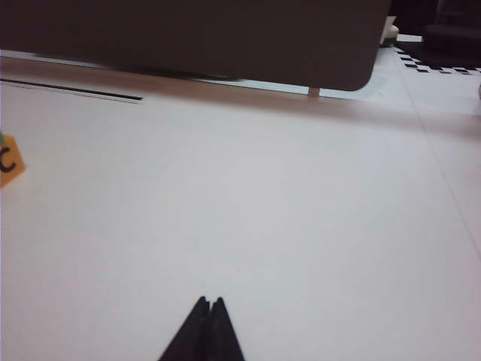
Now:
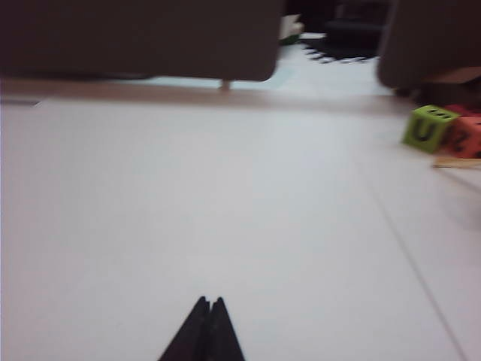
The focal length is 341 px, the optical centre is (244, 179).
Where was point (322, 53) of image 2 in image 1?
[418, 61]
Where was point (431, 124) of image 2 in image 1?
out of view
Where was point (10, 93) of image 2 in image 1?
[119, 87]
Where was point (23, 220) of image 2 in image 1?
[134, 214]
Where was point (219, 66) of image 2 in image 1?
[311, 73]
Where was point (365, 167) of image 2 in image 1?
[463, 199]
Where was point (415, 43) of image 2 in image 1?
out of view
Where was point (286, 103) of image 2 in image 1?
[377, 116]
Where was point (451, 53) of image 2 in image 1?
out of view
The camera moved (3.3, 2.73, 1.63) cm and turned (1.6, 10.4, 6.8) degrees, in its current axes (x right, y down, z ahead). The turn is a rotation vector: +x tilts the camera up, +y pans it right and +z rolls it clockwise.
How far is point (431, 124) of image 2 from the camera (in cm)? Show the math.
Match in image 1: out of view, so can't triangulate
Depth ≈ 49.9 cm
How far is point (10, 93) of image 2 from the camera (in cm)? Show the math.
Match in image 1: (119, 87)
Lens distortion: small
Without the rotation = (119, 87) rotated by (-1.6, -10.4, -6.8) degrees = (33, 110)
Shift in x = 33 − 10 = 23 px
Pixels from centre = 33 − 244 = -211 px
Depth = (focal length × move right − pixels from centre × move ahead) ÷ shift = (341 × 3.3 − (-211) × 1.63) ÷ 23 = (1125.3 − (-343.93)) ÷ 23 = 1469.23 ÷ 23 = 63.9 cm
